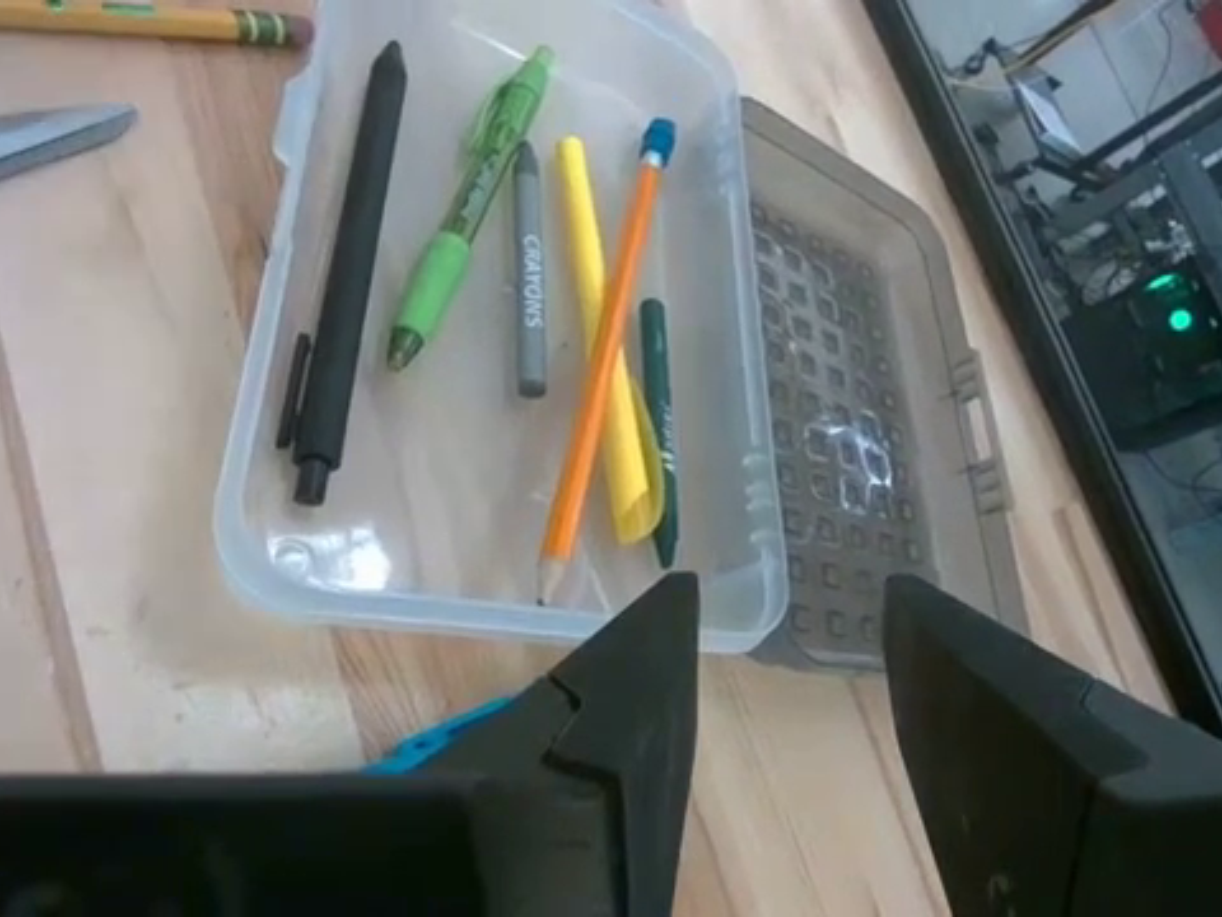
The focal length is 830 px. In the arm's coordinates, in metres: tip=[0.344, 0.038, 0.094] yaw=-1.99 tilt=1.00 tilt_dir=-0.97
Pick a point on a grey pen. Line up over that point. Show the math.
Grey pen: pixel (528, 189)
Spot straight below the gripper: (438, 706)
Error right in the picture ≈ 0.002 m
Error up in the picture ≈ 0.152 m
Picture right, in the arm's axes = (cos(yaw), sin(yaw)) = (cos(-1.99), sin(-1.99)) = (-0.407, -0.913)
Picture up, in the arm's axes = (-sin(yaw), cos(yaw)) = (0.913, -0.407)
Move = error right * picture right + error up * picture up = 0.002 * (-0.407, -0.913) + 0.152 * (0.913, -0.407) = (0.138, -0.064) m
Goal = tip + move = (0.344, 0.038) + (0.138, -0.064) = (0.482, -0.026) m
Length of the move = sqrt(0.138^2 + (-0.064)^2) = 0.152 m
Already lined up (within 0.02 m)? 0.152 >= 0.02, so no
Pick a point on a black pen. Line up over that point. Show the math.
Black pen: pixel (314, 419)
Spot straight below the gripper: (438, 706)
Error right in the picture ≈ -0.042 m
Error up in the picture ≈ 0.057 m
Picture right, in the arm's axes = (cos(yaw), sin(yaw)) = (cos(-1.99), sin(-1.99)) = (-0.407, -0.913)
Picture up, in the arm's axes = (-sin(yaw), cos(yaw)) = (0.913, -0.407)
Move = error right * picture right + error up * picture up = -0.042 * (-0.407, -0.913) + 0.057 * (0.913, -0.407) = (0.069, 0.015) m
Goal = tip + move = (0.344, 0.038) + (0.069, 0.015) = (0.413, 0.053) m
Length of the move = sqrt(0.069^2 + 0.015^2) = 0.071 m
Already lined up (within 0.02 m)? 0.071 >= 0.02, so no
